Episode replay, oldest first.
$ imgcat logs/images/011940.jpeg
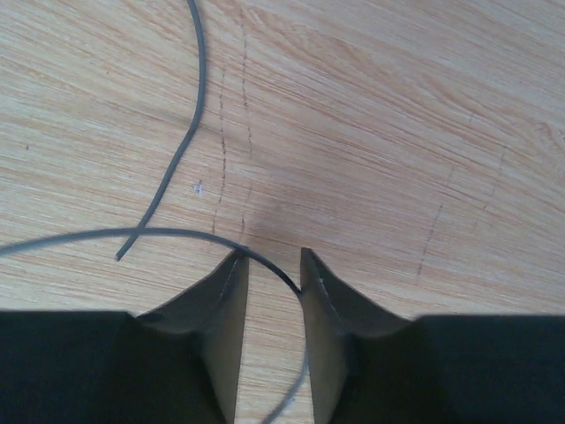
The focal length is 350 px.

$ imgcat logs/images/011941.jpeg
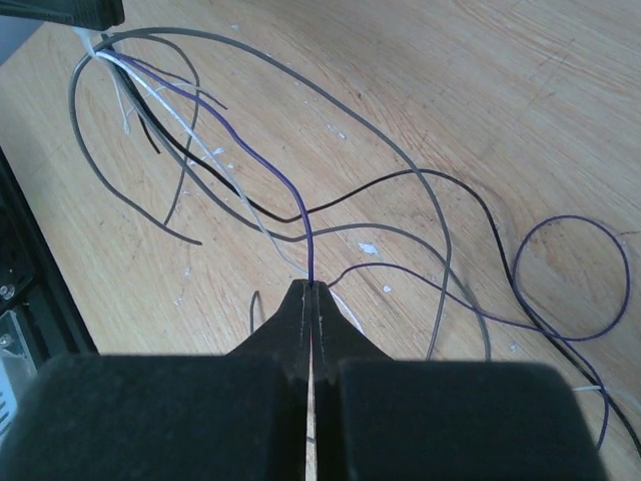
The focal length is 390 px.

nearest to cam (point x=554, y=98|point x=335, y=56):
point x=554, y=98
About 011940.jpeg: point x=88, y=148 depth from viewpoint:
13.9 cm
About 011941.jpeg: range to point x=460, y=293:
27.9 cm
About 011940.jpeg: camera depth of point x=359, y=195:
15.8 cm
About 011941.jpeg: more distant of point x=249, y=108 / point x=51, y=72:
point x=51, y=72
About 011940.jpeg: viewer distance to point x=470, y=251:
17.0 cm
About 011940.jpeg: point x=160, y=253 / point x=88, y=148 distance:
5.2 cm
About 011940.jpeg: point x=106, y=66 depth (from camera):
13.7 cm
